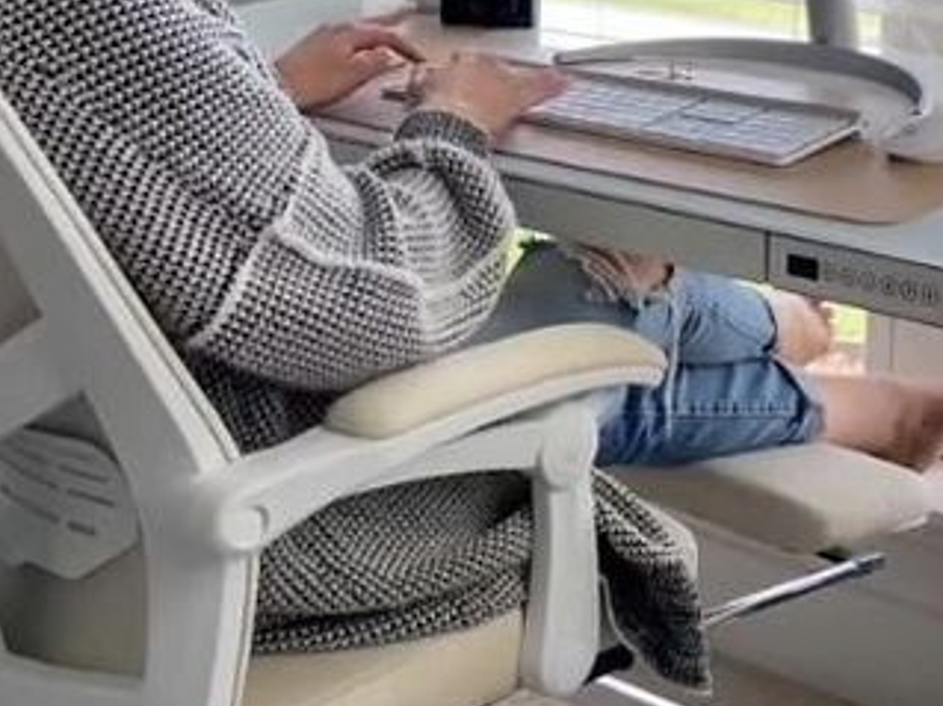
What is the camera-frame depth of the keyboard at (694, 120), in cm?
168.9
